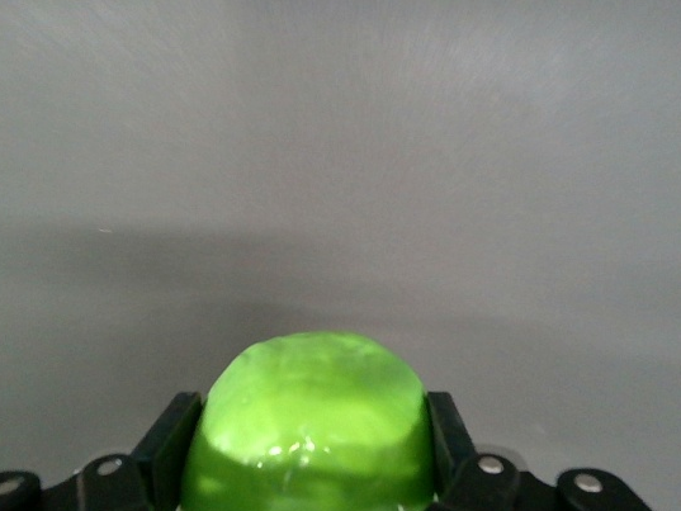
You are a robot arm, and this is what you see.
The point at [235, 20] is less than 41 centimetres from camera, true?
Yes
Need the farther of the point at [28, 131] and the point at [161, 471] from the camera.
point at [28, 131]
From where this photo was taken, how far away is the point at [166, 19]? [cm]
25.1
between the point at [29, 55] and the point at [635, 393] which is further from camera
point at [635, 393]
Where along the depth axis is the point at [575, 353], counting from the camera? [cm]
29.0
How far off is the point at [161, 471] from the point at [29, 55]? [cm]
24.1
